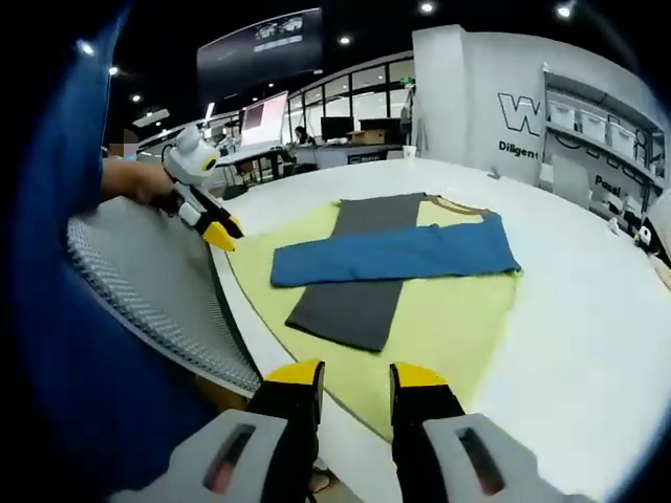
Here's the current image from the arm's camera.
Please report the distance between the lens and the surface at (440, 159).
That's 239.5 cm.

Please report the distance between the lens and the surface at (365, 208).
That's 40.7 cm.

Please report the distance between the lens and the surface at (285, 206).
That's 47.0 cm.

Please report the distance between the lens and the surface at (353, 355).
That's 15.7 cm.

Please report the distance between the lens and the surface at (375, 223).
That's 35.0 cm.

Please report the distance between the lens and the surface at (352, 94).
That's 368.6 cm.

